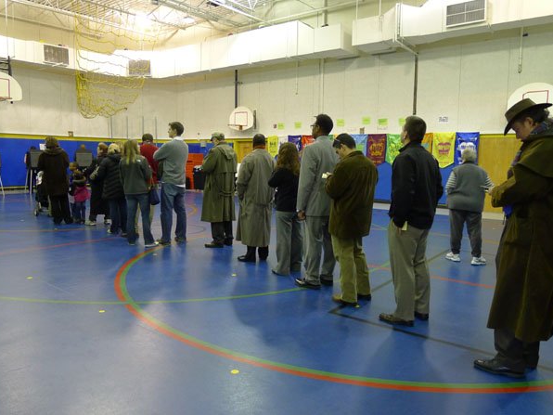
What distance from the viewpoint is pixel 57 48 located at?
1406 cm

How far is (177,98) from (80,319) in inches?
631

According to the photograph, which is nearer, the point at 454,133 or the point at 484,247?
the point at 484,247

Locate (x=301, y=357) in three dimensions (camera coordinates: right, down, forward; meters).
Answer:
(0.17, 1.04, 2.88)

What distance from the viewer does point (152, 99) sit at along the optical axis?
17.7 m

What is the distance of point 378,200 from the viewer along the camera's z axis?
12.8 metres

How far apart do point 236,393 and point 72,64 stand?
49.8ft

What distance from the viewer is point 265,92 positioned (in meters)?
15.2

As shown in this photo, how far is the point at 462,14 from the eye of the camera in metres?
9.72

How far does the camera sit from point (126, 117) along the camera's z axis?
1723 cm

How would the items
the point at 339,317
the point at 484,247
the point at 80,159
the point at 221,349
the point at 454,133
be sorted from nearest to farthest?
the point at 221,349, the point at 339,317, the point at 484,247, the point at 454,133, the point at 80,159

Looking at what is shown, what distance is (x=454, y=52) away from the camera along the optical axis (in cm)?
1109

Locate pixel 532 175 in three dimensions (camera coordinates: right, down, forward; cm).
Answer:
(145, -18, 235)

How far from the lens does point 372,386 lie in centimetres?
253

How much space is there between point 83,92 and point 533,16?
579 inches

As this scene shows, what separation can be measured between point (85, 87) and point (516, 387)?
17.0 metres

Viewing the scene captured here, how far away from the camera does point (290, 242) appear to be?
494 cm

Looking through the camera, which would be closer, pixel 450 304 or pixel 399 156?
pixel 399 156

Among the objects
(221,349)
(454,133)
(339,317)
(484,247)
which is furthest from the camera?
(454,133)

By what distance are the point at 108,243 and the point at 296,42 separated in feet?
29.8

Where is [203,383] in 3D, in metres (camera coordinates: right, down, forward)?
(-0.44, 1.08, 2.53)

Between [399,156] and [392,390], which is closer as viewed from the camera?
[392,390]

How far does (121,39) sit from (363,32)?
10.3 metres
